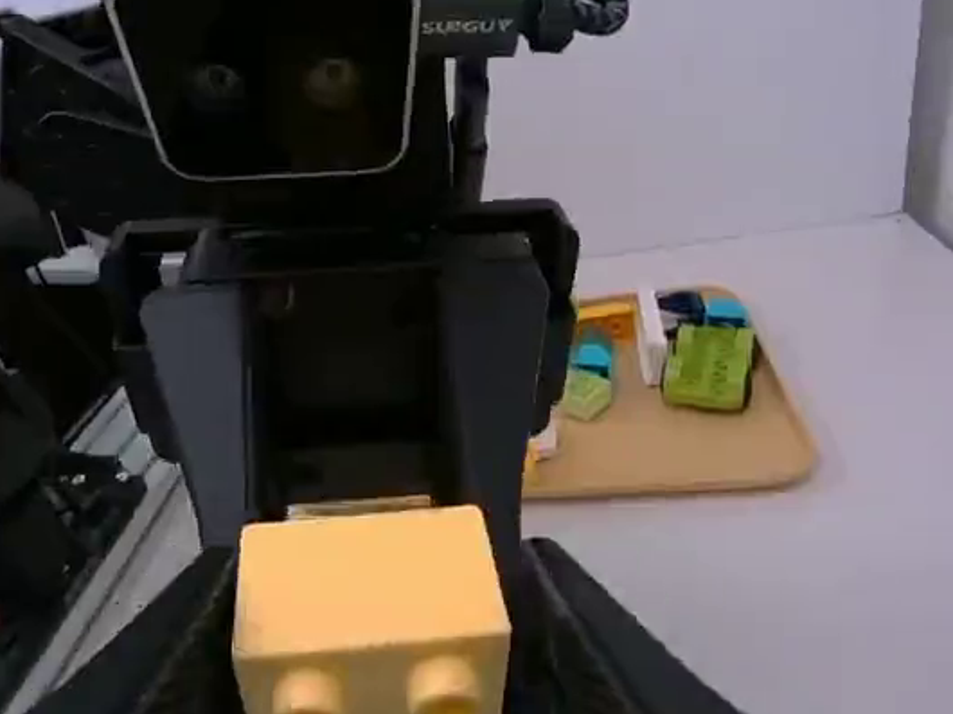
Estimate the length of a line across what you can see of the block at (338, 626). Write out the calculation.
True span: about 3.1 cm
Opposite edges: (234, 626), (509, 626)
Apparent span = 509 - 234 = 275 px
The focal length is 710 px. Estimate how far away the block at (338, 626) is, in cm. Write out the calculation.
Depth = focal length * true span / apparent span = 710 * 3.1 / 275 = 8.0 cm
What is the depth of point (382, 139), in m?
0.11
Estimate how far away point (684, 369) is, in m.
0.54
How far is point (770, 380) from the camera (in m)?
0.54
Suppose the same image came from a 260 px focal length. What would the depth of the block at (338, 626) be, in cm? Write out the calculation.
Depth = focal length * true span / apparent span = 260 * 3.1 / 275 = 2.9 cm
